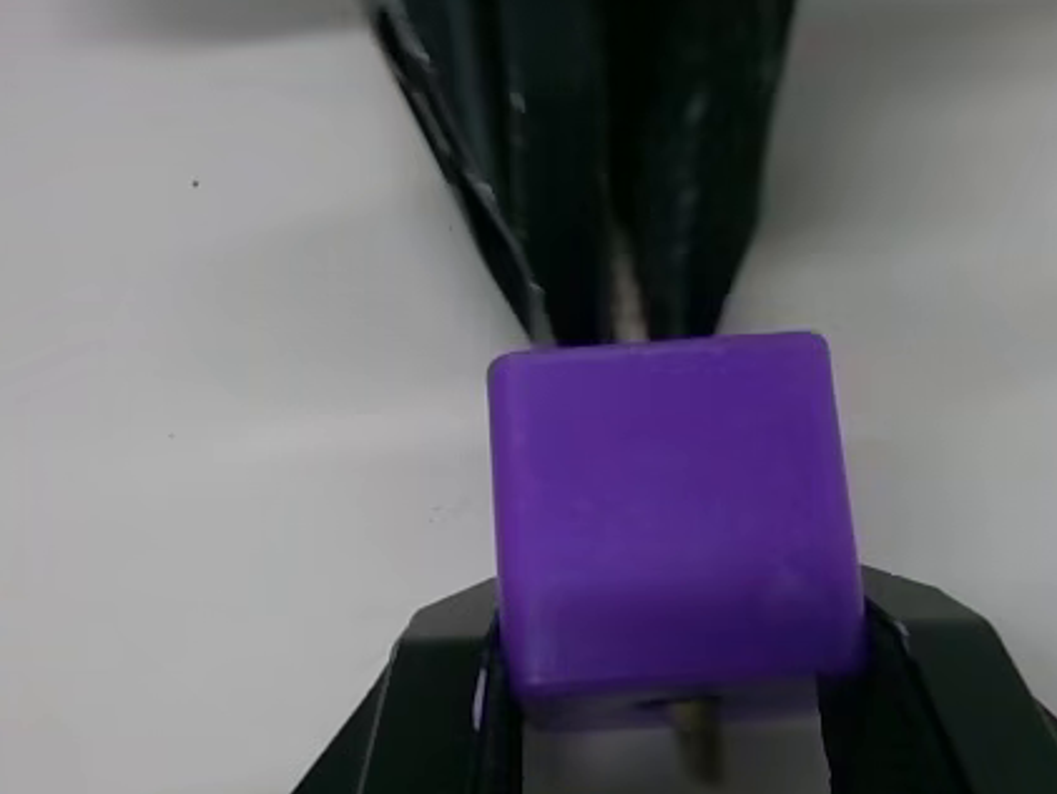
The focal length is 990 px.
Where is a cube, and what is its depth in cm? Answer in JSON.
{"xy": [671, 526], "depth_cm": 7.7}
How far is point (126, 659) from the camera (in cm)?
10.3
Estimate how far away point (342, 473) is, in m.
0.11
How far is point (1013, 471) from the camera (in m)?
0.10
